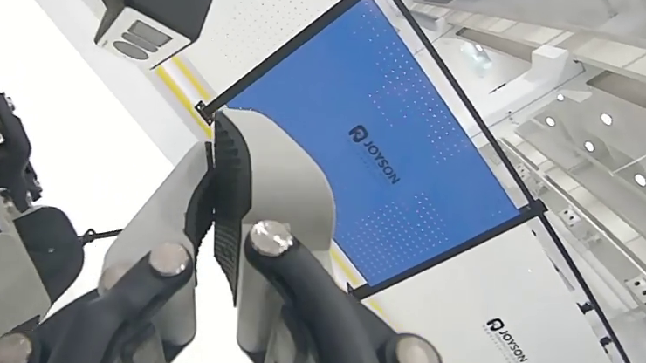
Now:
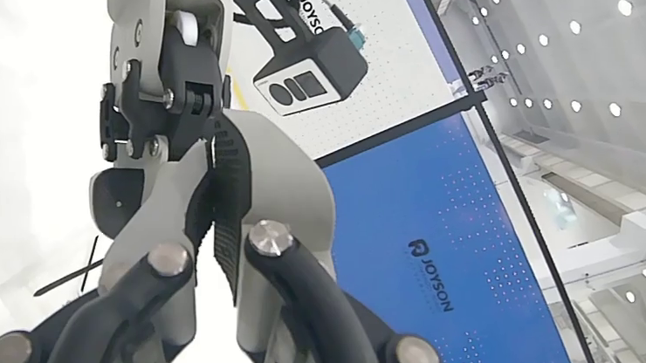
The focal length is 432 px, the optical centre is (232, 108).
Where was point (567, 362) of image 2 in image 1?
[505, 195]
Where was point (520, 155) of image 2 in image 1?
[434, 18]
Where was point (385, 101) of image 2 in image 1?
[297, 1]
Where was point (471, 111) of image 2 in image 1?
out of view
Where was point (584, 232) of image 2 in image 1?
[501, 75]
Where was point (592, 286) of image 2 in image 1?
[515, 121]
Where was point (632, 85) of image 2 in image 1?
out of view
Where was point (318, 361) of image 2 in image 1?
on the gripper
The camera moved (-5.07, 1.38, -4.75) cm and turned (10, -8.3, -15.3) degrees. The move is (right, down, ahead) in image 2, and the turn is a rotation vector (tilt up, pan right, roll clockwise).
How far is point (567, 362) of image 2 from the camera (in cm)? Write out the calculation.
Same point in image 1: (505, 195)
Lens distortion: too large to triangulate
Estimated depth ≈ 143.9 cm
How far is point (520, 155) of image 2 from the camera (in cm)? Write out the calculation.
Same point in image 1: (434, 18)
Lens distortion: too large to triangulate
Estimated depth ≈ 475.6 cm
